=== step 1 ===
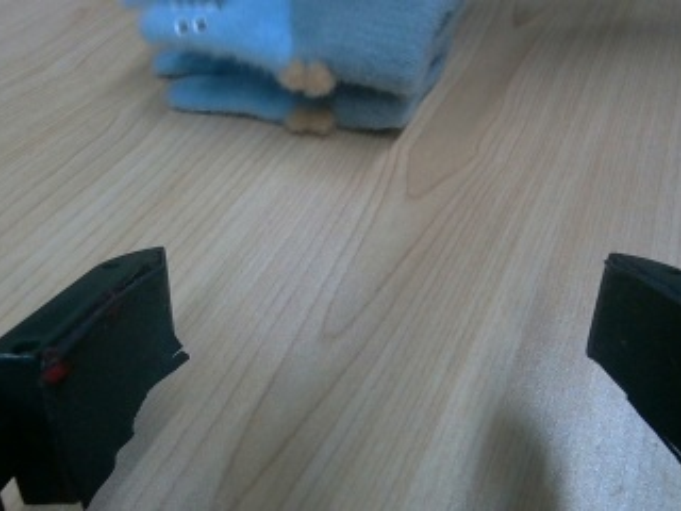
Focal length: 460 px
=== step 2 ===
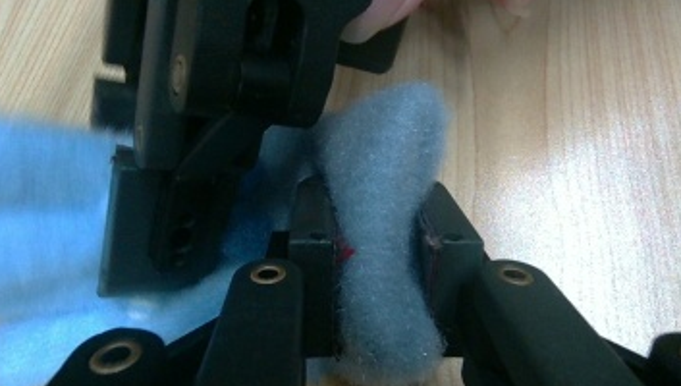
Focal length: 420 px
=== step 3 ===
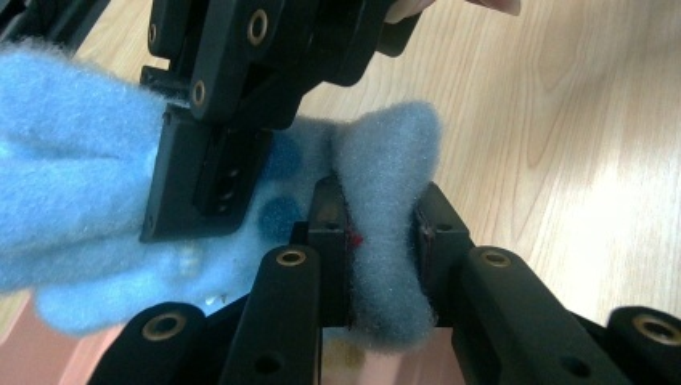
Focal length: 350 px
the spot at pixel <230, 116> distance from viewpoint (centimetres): 7.5
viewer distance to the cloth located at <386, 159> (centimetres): 8.9
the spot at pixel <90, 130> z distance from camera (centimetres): 7.8
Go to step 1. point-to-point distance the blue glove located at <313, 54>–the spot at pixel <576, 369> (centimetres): 12.5
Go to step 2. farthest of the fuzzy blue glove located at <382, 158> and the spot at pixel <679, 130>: spot at pixel <679, 130>
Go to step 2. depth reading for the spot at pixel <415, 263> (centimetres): 7.7
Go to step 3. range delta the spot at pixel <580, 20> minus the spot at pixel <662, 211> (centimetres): 5.2
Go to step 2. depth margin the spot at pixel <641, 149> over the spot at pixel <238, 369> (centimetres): 6.7
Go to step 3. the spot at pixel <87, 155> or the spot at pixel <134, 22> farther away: spot at pixel <134, 22>
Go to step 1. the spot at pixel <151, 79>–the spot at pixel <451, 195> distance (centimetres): 14.8
